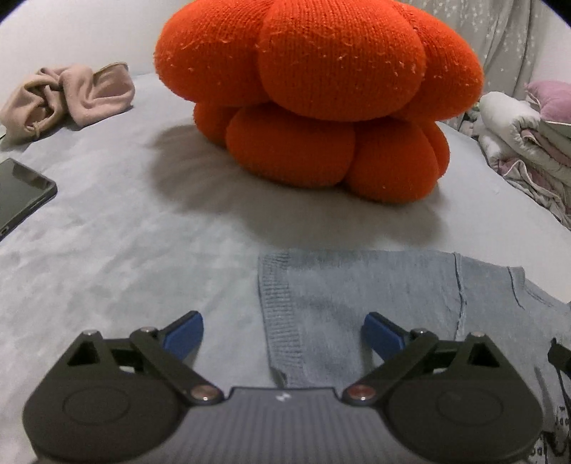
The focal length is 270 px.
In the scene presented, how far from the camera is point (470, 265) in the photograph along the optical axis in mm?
217

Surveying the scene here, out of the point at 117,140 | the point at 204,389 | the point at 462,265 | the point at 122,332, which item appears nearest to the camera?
the point at 204,389

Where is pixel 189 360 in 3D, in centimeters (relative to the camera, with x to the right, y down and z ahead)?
(-4.9, 5.7, 12.6)

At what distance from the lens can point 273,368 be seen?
13.1 cm

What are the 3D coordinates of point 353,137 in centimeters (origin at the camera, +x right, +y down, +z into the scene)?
(6.9, -11.2, 24.0)

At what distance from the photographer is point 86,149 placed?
0.263 meters

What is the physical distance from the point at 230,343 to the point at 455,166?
57.2cm

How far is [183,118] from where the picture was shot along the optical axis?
0.369 metres

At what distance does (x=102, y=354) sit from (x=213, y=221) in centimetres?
15.0

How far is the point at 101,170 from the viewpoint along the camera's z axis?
233 millimetres

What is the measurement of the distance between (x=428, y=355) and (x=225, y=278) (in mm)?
128

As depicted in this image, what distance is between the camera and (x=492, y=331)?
0.164m

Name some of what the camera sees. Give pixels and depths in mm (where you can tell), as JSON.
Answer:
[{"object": "pink cloth", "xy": [68, 96]}, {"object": "bed", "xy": [125, 221], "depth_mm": 187}, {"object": "orange pumpkin cushion", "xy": [318, 96]}, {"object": "dark phone", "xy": [21, 193]}]

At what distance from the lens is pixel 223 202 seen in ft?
0.741

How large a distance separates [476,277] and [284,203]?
200 mm

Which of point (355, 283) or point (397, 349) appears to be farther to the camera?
point (355, 283)

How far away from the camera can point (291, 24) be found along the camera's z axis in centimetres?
11.3

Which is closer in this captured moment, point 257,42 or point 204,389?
point 204,389
